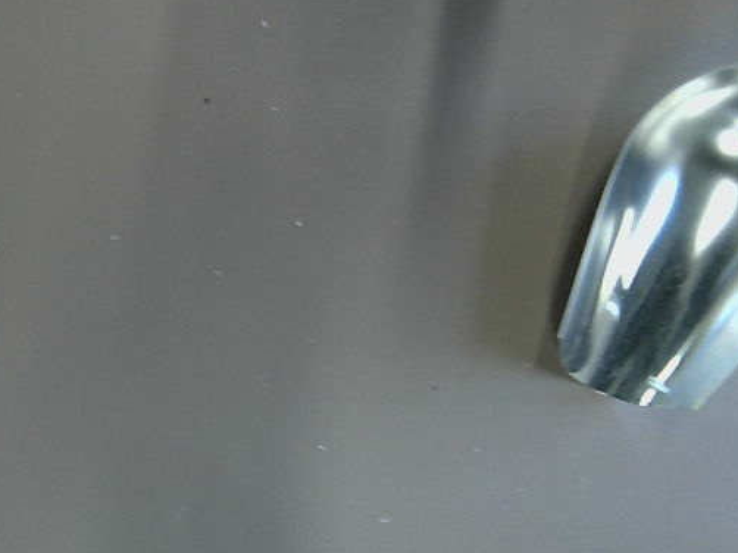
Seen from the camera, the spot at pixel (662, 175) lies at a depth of twenty-nine centimetres.
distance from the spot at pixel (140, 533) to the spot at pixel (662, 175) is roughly twenty-seven centimetres
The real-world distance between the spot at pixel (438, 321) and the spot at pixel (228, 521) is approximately thirteen centimetres.
